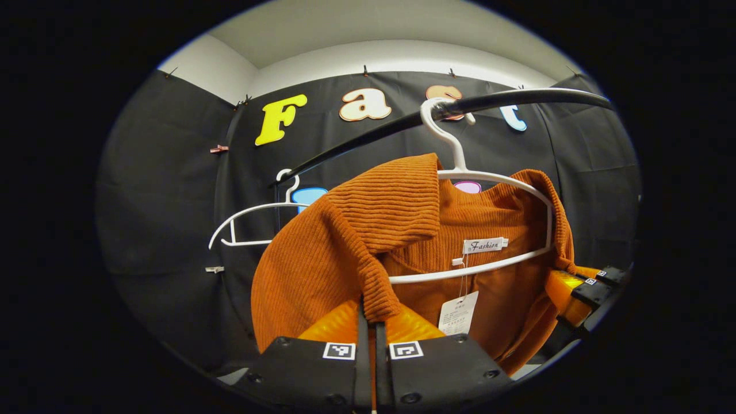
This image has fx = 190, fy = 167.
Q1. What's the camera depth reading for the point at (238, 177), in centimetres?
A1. 76.6

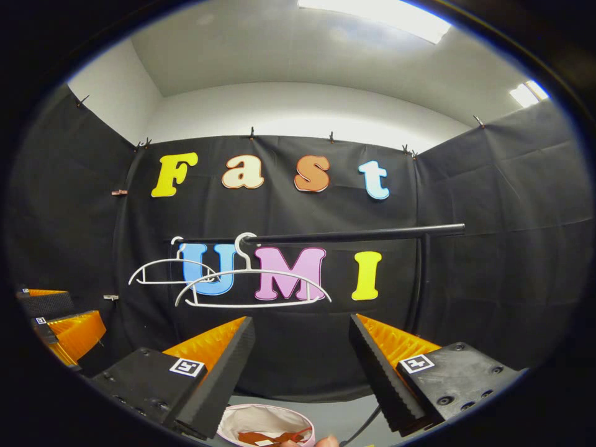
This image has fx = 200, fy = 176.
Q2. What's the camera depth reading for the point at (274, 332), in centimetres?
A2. 84.0

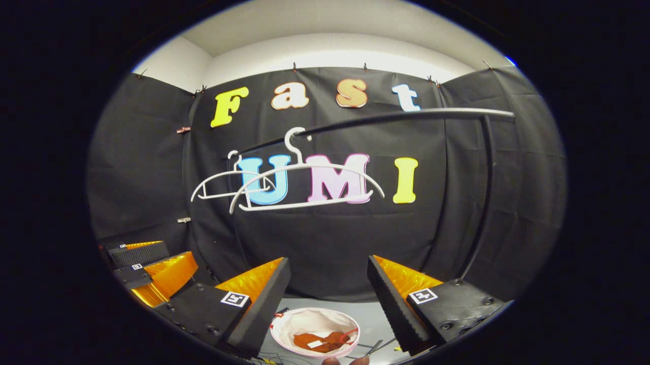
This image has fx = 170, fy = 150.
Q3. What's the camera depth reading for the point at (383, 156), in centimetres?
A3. 88.0

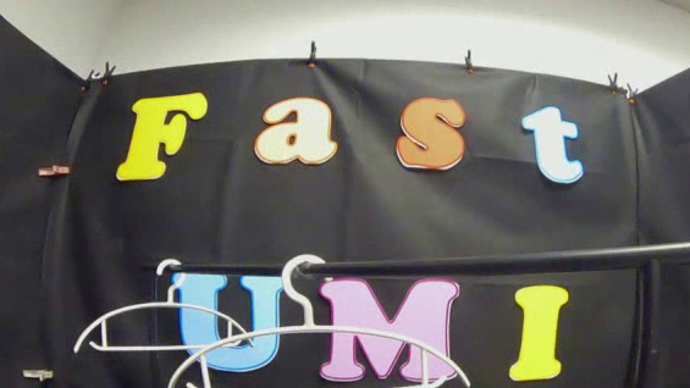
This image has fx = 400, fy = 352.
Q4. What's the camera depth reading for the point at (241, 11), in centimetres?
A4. 178.9

